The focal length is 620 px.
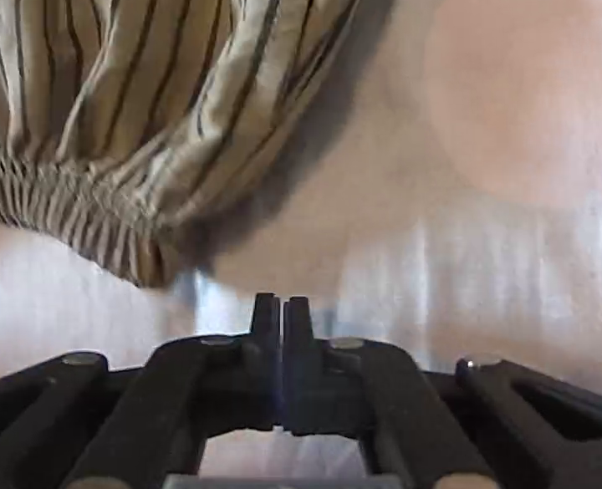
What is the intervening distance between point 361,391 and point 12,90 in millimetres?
156

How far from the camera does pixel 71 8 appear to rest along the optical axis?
0.18 metres

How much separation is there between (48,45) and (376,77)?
10.3cm

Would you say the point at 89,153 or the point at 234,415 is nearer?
the point at 234,415

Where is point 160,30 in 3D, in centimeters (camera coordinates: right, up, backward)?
(-4.1, 6.2, -17.4)

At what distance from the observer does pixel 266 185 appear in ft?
0.61

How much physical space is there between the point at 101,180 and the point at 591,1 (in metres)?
0.15

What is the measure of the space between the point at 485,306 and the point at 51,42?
0.496ft

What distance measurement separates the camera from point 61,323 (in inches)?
8.58

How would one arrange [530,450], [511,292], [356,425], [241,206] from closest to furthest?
[530,450] < [356,425] < [511,292] < [241,206]

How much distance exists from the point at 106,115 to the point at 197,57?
3.3 cm

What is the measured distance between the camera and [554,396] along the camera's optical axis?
0.269ft

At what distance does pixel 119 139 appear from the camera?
0.18m

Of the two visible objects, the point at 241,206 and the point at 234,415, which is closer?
the point at 234,415

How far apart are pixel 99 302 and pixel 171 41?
3.64 inches

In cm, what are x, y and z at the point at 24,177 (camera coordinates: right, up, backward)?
(-9.3, 2.1, -19.7)

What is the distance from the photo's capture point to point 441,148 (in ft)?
0.56

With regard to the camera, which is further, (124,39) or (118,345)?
(118,345)

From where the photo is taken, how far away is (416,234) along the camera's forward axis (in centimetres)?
17.1

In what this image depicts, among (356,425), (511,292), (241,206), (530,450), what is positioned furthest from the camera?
(241,206)

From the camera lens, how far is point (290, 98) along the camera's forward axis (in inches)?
5.93

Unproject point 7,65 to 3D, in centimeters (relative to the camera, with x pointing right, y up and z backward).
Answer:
(-9.5, 5.6, -18.3)

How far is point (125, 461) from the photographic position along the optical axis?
65mm
